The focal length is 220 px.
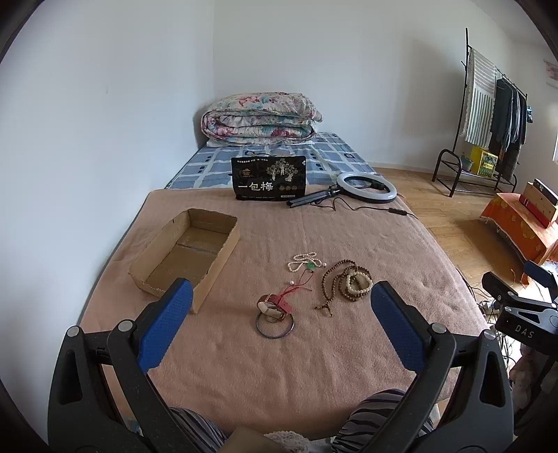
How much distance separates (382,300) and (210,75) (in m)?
1.78

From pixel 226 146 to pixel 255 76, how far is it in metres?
0.71

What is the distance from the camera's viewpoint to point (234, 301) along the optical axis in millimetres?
404

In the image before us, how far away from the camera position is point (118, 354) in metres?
0.05

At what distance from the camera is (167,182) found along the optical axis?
2.857 feet

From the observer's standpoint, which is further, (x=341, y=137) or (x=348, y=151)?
(x=341, y=137)

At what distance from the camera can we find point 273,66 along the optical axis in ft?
4.57

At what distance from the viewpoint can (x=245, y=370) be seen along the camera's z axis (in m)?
0.29

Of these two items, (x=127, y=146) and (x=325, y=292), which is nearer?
(x=325, y=292)

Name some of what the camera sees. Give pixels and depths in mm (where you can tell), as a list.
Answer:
- cream bead bracelet (359,282)
- white pearl strand (304,261)
- red-strapped watch (274,304): 350 mm
- pink blanket (314,366): 297 mm
- red cord necklace (301,284)
- dark metal bangle (275,325)

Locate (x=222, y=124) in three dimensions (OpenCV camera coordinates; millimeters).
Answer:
(-355, -591, 1211)

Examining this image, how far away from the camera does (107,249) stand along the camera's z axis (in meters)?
0.47

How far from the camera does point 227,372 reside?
284 millimetres

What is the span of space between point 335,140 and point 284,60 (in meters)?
0.78

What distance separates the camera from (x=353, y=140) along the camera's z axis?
1.78 m

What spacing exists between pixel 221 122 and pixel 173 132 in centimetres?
36.5

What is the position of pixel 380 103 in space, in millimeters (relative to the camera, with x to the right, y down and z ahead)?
(900, -1038, 1569)
